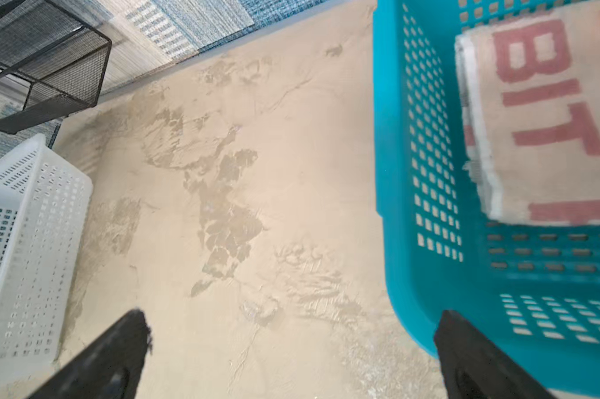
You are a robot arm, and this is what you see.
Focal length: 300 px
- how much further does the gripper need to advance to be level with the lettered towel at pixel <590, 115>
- 10.6 cm
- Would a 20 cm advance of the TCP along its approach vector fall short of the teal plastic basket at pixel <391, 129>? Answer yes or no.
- No
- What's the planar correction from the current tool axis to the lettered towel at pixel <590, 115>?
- Right: 17.9 cm and up: 3.0 cm
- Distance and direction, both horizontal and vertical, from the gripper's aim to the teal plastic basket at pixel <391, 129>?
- Right: 6.0 cm and up: 2.3 cm
